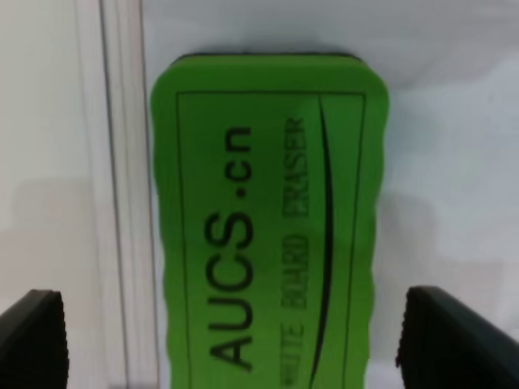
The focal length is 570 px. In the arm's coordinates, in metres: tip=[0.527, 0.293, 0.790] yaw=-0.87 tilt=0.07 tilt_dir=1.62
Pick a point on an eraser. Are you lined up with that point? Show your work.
Eraser: pixel (270, 218)
Spot straight below the gripper: (241, 226)
Offset right in the picture ≈ 0.008 m
Offset up in the picture ≈ 0.002 m
Picture right, in the arm's axes = (cos(yaw), sin(yaw)) = (cos(-0.87), sin(-0.87)) = (0.645, -0.764)
Picture up, in the arm's axes = (-sin(yaw), cos(yaw)) = (0.764, 0.645)
Move = offset right · picture right + offset up · picture up = 0.008 · (0.645, -0.764) + 0.002 · (0.764, 0.645) = (0.007, -0.005) m
Target = tip + move = (0.527, 0.293) + (0.007, -0.005) = (0.534, 0.288) m
Length of the move = √(0.007² + (-0.005)²) = 0.009 m
Lined up (within 0.02 m)? 0.009 < 0.02, so yes
